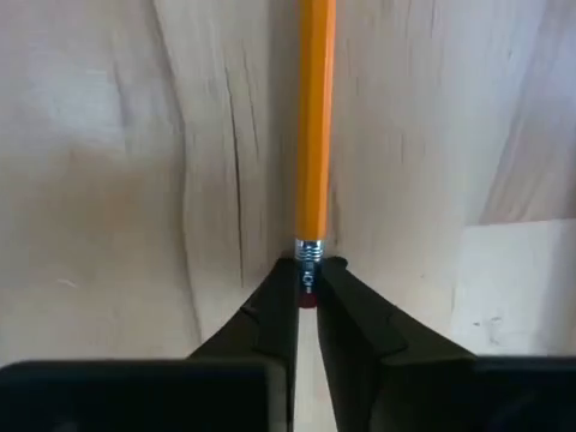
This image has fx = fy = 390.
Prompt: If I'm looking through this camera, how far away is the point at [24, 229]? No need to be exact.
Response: 9 cm

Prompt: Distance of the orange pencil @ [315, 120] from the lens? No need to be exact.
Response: 9 cm

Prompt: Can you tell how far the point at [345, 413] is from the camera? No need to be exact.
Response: 8 cm

